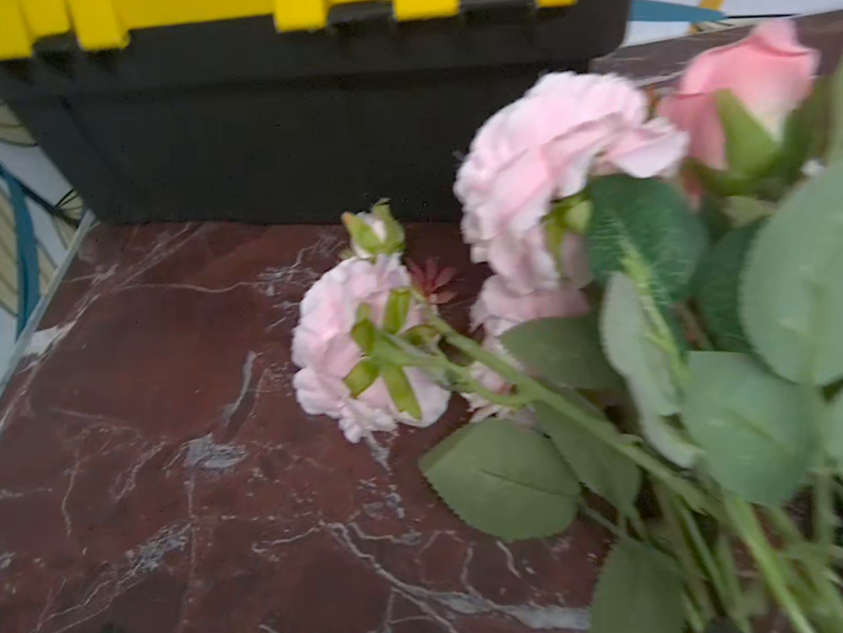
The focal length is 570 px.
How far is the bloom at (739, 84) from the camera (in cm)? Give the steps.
Actual size: about 4.2 cm
Edge pixels: (715, 48), (775, 137)
Size in pixels = sqrt((775 - 715)^2 + (137 - 48)^2) = 107 px
Distance = focal length * actual size / size in pixels = 570 * 4.2 / 107 = 22.4 cm
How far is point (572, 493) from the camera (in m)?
0.224
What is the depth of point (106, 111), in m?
0.309
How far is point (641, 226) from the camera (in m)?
0.178
